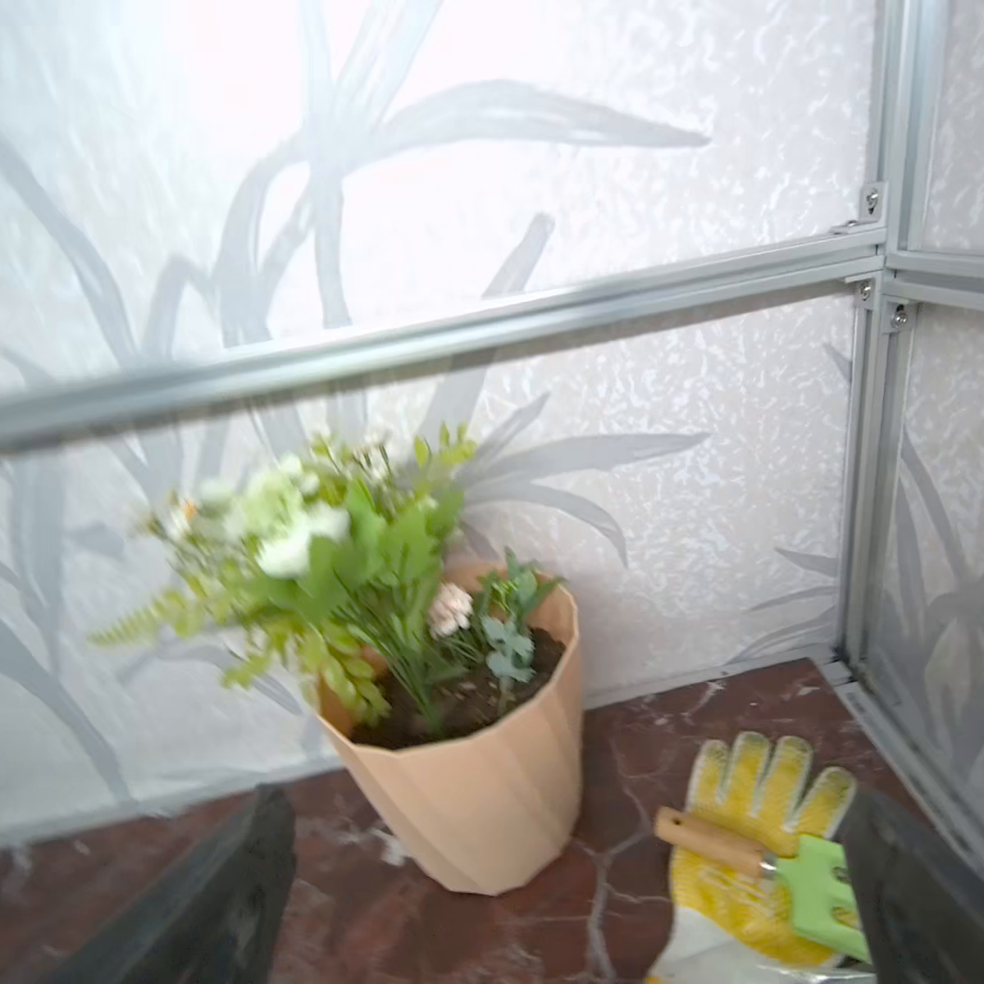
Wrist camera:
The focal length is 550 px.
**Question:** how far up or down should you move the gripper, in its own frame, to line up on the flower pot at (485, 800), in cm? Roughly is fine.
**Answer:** 25 cm down

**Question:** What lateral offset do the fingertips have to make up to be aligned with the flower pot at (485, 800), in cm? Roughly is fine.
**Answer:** 6 cm to the left

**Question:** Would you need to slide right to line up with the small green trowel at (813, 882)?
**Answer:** yes

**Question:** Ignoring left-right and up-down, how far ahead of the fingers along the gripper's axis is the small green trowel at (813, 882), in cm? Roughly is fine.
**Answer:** 17 cm

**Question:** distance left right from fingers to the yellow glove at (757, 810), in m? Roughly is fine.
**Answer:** 0.15 m to the right

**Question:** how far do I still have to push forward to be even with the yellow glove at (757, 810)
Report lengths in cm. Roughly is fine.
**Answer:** 23 cm

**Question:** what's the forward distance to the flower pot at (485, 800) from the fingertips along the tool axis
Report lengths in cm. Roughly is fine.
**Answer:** 18 cm

